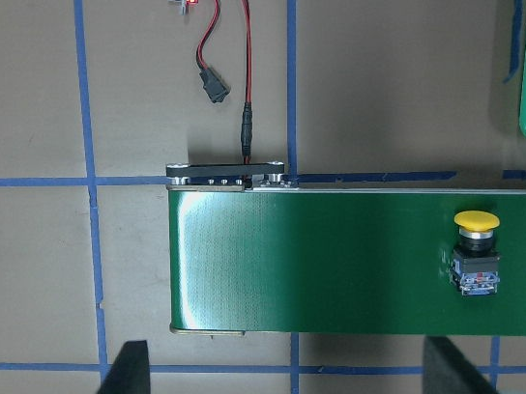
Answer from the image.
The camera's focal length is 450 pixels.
Is the yellow button left or right of the robot hand? Answer: Right.
Robot self-check: advance 8 in in gripper direction; still short of the yellow button? Answer: Yes.
